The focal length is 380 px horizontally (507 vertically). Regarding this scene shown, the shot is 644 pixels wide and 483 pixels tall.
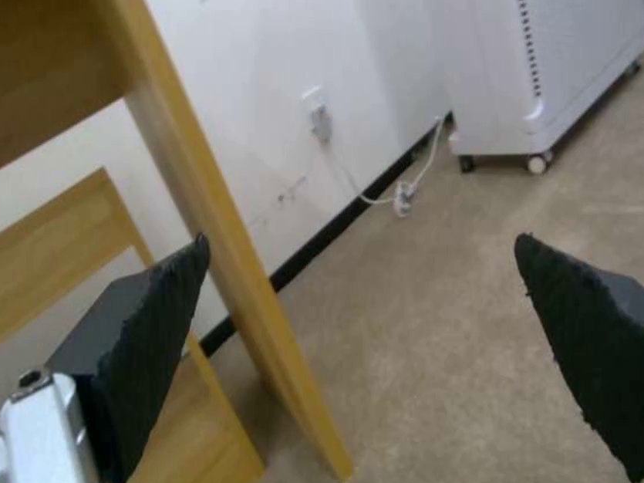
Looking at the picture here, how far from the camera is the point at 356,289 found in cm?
107.3

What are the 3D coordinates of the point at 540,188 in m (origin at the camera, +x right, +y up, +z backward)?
(0.606, 0.110, -1.020)

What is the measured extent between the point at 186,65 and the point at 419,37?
0.89 metres

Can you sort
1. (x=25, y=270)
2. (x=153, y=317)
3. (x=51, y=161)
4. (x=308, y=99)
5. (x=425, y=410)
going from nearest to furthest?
(x=153, y=317), (x=25, y=270), (x=425, y=410), (x=51, y=161), (x=308, y=99)

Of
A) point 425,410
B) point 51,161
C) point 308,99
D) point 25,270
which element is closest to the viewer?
point 25,270

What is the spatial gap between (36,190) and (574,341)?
1122 mm

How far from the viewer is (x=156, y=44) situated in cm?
45.2

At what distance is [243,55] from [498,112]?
2.482 ft

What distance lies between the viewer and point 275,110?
1.22 metres

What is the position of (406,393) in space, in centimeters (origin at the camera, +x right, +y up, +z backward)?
(16.5, -22.4, -72.8)

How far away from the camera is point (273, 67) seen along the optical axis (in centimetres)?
120.7

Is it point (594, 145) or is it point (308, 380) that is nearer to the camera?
point (308, 380)

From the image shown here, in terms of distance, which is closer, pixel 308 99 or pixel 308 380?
pixel 308 380

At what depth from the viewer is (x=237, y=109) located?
1171 millimetres

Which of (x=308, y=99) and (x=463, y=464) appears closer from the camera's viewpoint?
(x=463, y=464)

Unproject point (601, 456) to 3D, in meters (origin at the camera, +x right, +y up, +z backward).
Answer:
(0.381, -0.219, -0.491)

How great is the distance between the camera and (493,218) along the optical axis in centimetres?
101.8

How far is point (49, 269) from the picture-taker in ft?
1.69

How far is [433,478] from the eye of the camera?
58.2cm

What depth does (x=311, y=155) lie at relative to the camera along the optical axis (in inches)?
50.77

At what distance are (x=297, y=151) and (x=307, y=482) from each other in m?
0.81

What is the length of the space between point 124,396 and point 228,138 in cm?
114.4

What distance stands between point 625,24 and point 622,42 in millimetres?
42
